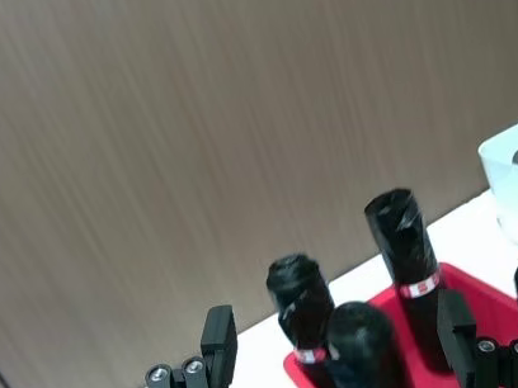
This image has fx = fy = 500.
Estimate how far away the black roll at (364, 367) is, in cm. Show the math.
Actual size ≈ 4.0 cm
Edge pixels: (334, 378), (402, 355)
Apparent size = √((402 − 334)² + (378 − 355)²) = 72 px
Depth = focal length × actual size / apparent size = 500 × 4.0 / 72 = 27.8 cm
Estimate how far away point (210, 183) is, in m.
0.517
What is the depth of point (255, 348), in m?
0.538
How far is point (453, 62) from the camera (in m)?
0.630
